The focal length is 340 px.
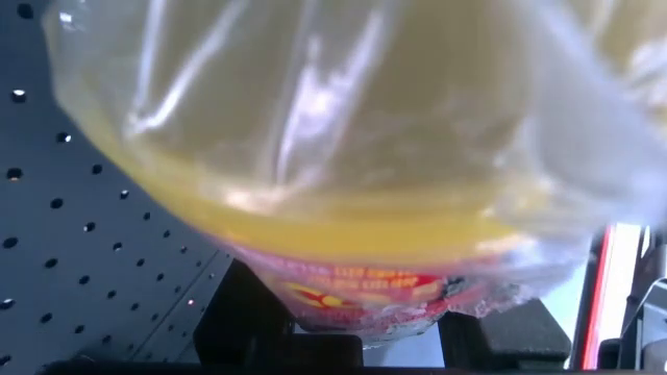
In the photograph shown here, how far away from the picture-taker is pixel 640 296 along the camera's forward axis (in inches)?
15.84
